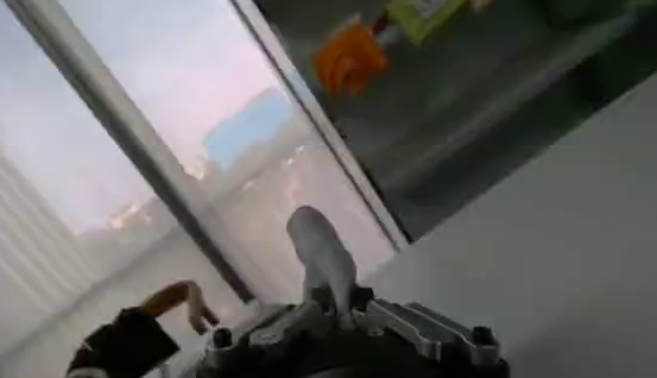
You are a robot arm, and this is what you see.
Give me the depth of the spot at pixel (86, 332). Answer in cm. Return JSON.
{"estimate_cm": 177.0}

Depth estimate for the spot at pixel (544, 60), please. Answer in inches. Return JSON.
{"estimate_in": 50.6}

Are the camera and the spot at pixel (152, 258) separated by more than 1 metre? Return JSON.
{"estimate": true}

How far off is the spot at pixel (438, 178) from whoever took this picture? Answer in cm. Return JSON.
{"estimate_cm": 154.5}

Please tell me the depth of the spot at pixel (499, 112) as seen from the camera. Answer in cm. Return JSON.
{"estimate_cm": 115.3}

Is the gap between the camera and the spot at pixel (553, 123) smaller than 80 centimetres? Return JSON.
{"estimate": false}

